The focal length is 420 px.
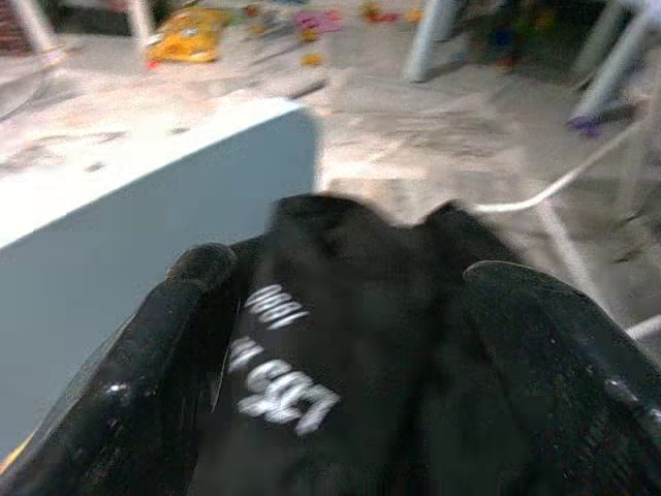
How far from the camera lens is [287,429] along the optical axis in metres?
0.156

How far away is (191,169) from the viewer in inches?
11.20

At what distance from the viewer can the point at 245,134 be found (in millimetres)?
305

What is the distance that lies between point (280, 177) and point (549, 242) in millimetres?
969

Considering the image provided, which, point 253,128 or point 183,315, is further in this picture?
point 253,128

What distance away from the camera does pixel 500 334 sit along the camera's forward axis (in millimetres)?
82

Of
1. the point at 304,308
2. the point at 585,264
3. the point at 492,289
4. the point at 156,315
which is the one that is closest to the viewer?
the point at 156,315

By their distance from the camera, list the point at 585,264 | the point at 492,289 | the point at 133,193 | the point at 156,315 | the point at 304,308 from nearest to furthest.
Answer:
the point at 156,315 → the point at 492,289 → the point at 304,308 → the point at 133,193 → the point at 585,264

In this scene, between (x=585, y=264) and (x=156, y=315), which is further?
(x=585, y=264)

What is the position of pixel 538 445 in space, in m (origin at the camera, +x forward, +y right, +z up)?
(0.068, 0.033, -0.033)

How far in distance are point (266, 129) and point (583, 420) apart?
0.293 meters

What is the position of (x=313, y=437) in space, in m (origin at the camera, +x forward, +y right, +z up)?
(0.158, -0.008, -0.072)

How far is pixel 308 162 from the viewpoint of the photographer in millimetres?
369

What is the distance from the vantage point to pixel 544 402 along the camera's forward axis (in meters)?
0.068

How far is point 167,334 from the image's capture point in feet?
0.205

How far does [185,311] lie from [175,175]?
0.232 metres

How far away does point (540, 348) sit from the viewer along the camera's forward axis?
7.0cm

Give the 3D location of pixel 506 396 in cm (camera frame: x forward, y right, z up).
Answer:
(7.9, 3.2, -2.8)

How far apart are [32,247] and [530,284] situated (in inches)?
9.96

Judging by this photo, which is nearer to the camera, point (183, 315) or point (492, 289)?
point (183, 315)

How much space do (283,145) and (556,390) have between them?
0.985 ft

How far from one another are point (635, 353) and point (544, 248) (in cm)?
114.4

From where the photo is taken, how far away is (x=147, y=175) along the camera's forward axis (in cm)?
26.3
